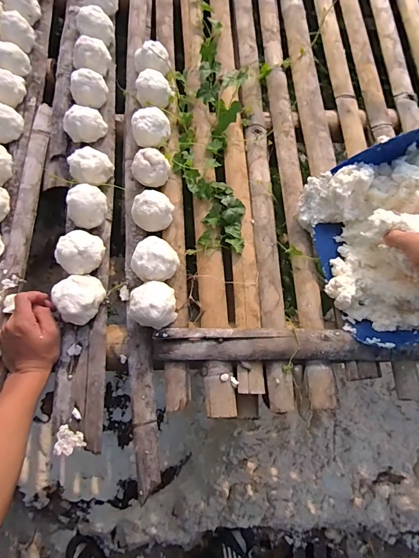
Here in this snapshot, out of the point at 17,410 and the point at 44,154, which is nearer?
the point at 17,410

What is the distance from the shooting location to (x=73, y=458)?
4.012ft

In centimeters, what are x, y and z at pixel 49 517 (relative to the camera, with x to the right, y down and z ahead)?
(-50.3, 75.2, 114.9)

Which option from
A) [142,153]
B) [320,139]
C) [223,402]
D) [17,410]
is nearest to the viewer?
[17,410]

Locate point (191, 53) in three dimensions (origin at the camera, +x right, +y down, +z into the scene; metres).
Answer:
(-0.038, -0.468, 0.759)

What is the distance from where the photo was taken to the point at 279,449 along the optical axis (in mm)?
1091

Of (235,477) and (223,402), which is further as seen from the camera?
(235,477)

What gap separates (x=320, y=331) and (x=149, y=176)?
0.381 m

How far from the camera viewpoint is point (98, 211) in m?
0.611

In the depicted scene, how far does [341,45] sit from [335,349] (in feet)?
2.130

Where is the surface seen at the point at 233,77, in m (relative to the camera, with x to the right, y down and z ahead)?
(0.045, -0.384, 0.696)

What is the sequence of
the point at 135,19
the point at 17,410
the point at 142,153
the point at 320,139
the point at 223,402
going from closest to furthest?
the point at 17,410
the point at 223,402
the point at 142,153
the point at 320,139
the point at 135,19

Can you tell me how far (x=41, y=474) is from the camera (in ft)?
3.904

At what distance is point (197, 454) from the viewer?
3.923 ft

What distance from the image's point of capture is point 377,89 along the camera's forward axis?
0.729 metres

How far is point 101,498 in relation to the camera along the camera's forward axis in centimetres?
118.3

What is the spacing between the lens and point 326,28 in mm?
791

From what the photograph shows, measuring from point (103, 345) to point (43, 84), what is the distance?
1.833 feet

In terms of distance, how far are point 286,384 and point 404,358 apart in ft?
0.602

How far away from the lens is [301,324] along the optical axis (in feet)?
1.898

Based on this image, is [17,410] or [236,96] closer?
[17,410]

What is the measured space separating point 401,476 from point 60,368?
1050 mm

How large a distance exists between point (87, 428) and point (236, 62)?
0.747 meters
